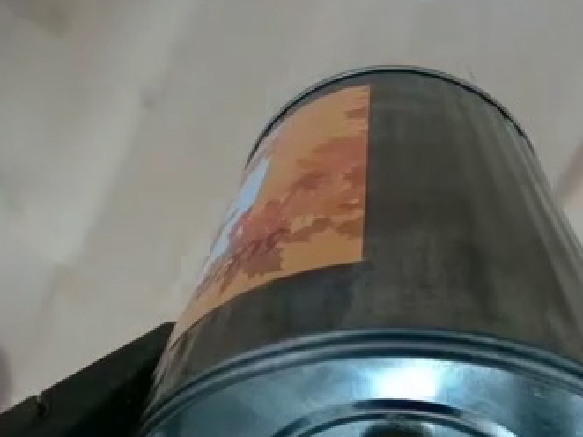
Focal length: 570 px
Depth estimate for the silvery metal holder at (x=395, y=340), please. 6.0 centimetres
